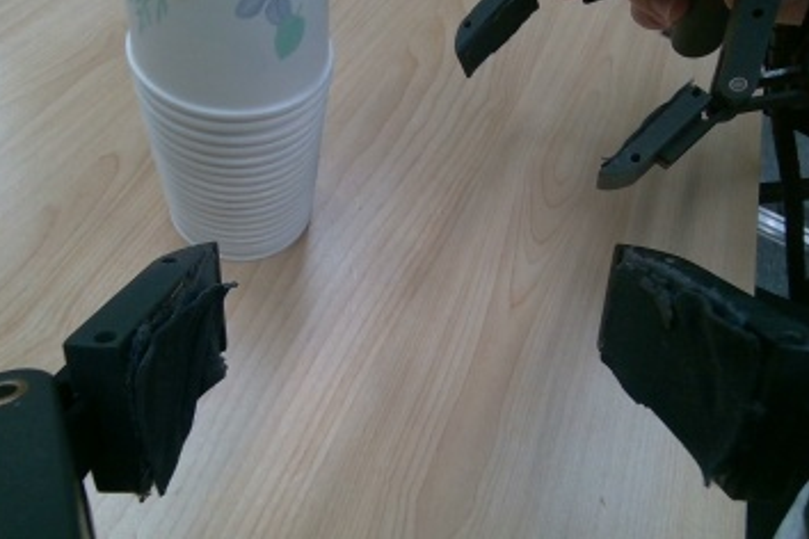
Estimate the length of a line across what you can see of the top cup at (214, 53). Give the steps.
True span ≈ 6.4 cm
Endpoints: (131, 53), (327, 53)
Apparent span = 327 - 131 = 196 px
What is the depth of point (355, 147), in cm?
29.1
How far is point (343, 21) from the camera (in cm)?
34.9
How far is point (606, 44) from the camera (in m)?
0.389
